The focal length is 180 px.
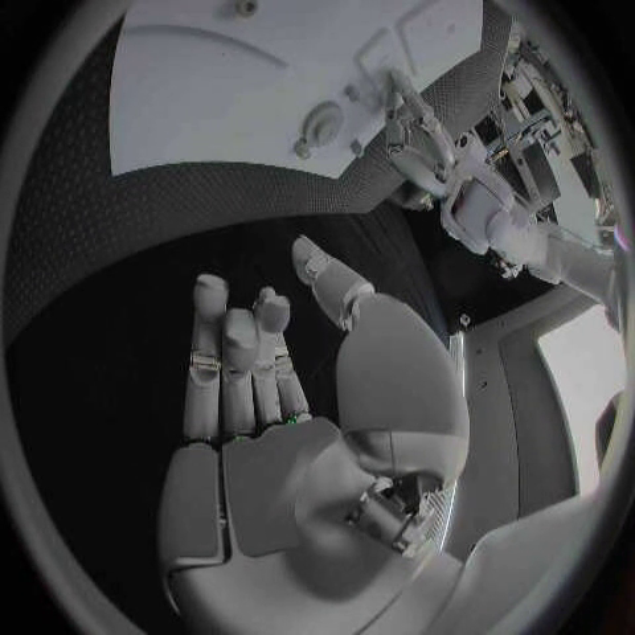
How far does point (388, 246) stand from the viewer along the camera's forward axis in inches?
81.28

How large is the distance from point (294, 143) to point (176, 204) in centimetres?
17.4

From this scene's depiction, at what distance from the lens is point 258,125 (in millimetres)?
153

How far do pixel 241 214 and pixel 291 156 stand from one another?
124 mm

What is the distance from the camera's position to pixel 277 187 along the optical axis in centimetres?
28.1

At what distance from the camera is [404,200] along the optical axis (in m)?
1.307

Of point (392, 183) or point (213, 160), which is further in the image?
point (392, 183)

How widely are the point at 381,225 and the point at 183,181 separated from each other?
7.629 ft

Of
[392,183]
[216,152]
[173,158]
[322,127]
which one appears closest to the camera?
[173,158]

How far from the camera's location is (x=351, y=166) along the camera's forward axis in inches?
13.58

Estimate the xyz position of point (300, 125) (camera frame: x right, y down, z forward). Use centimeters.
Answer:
(-1.5, -20.2, 18.2)

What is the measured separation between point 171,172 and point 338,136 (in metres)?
0.249

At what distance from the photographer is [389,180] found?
53.6cm

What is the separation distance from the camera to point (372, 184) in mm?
499

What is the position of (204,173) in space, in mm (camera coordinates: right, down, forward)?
(-132, -140, 166)

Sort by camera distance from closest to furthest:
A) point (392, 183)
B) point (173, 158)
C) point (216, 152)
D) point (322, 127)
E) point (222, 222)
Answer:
1. point (173, 158)
2. point (216, 152)
3. point (322, 127)
4. point (222, 222)
5. point (392, 183)

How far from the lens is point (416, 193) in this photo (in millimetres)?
1227

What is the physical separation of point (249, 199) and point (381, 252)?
195.0 cm

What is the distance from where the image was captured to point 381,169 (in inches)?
17.05

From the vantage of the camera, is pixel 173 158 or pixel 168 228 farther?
pixel 168 228

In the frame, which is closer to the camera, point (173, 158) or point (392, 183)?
point (173, 158)

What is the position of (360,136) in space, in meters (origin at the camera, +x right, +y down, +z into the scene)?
(0.089, -0.267, 0.259)

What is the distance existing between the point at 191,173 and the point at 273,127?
10.7 cm
